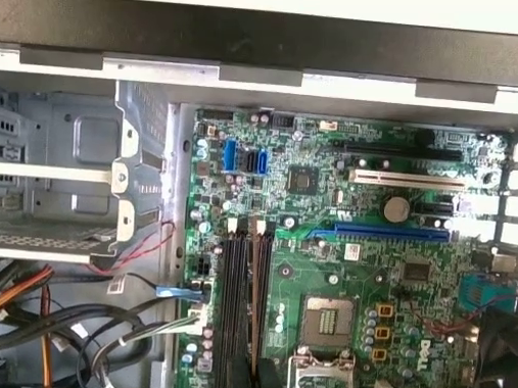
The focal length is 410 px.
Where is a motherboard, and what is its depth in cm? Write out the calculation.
Position in the image: (370, 213)
Endpoints: (185, 253), (486, 280)
Span in pixels = √((486 - 185)² + (280 - 253)²) = 302 px
Physical span ≈ 23.3 cm
Distance from the camera = focal length · physical span / span in pixels = 410 · 23.3 / 302 = 31.6 cm
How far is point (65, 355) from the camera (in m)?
0.327
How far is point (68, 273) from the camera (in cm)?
32.4
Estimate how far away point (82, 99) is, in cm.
31.3
